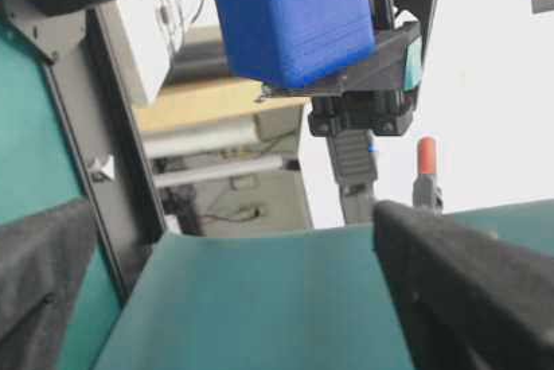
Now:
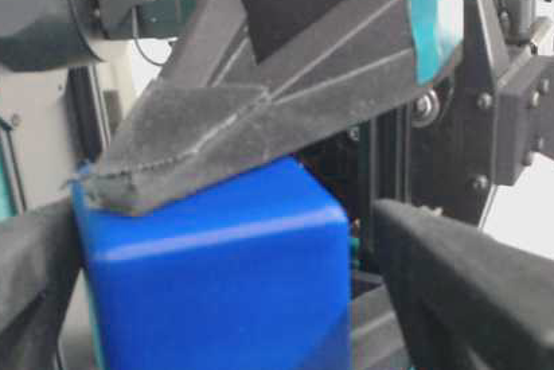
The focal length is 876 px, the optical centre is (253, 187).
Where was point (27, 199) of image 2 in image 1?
[72, 123]
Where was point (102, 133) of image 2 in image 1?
[117, 68]
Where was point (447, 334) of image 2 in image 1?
on the gripper
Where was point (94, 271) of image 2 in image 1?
out of view
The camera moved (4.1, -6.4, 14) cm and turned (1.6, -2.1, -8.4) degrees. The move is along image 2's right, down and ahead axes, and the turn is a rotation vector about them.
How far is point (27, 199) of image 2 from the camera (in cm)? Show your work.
Match in image 1: (72, 123)
Lens distortion: small
Corrected for the turn = (72, 123) rotated by (-1.6, 2.1, 8.4) degrees = (115, 125)
Parallax in x = 115 − 27 = 88 px
Pixels from centre = 115 − 253 = -138 px
Depth = (focal length × move right − pixels from centre × move ahead) / parallax = (876 × 4.1 − (-138) × 14) / 88 = (3591.6 − (-1932)) / 88 = 5523.6 / 88 = 62.8 cm
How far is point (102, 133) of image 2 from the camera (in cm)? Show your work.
Match in image 1: (117, 68)
Lens distortion: small
Corrected for the turn = (117, 68) rotated by (-1.6, 2.1, 8.4) degrees = (167, 77)
Parallax in x = 167 − 102 = 65 px
Pixels from centre = 167 − 253 = -86 px
Depth = (focal length × move right − pixels from centre × move ahead) / parallax = (876 × 4.1 − (-86) × 14) / 65 = (3591.6 − (-1204)) / 65 = 4795.6 / 65 = 73.8 cm
